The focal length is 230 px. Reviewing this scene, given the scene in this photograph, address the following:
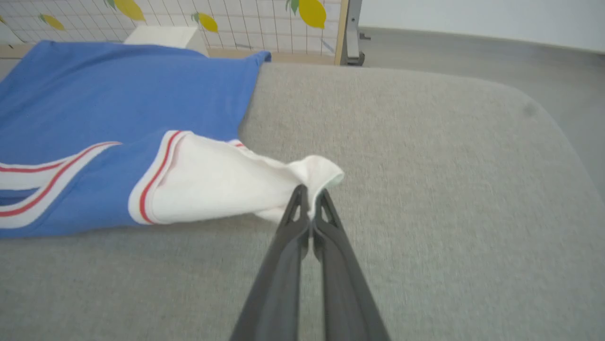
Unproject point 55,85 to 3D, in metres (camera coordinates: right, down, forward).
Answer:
(-0.308, -0.104, 0.273)

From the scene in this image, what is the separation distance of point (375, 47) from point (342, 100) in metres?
0.82

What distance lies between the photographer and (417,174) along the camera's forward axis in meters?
0.22

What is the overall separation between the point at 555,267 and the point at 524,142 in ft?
0.45

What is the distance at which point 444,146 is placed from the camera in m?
0.24

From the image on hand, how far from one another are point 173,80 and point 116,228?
0.595ft

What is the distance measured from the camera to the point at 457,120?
26.4 cm

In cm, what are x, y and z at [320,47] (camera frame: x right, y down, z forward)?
(5.8, -40.4, 77.1)

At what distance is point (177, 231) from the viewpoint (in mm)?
187

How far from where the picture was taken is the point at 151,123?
0.24m

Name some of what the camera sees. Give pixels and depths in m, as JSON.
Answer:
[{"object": "lemon-print panel", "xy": [236, 19], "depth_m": 0.720}, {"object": "white box", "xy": [161, 35], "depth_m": 0.732}]

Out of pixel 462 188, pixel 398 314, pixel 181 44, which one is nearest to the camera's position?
pixel 398 314

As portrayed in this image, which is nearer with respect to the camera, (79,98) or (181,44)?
(79,98)

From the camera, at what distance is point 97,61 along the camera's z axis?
0.991ft

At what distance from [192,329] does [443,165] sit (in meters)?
0.25

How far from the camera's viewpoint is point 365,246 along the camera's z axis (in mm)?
183

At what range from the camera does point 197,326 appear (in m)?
0.15

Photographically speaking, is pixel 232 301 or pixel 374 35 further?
pixel 374 35
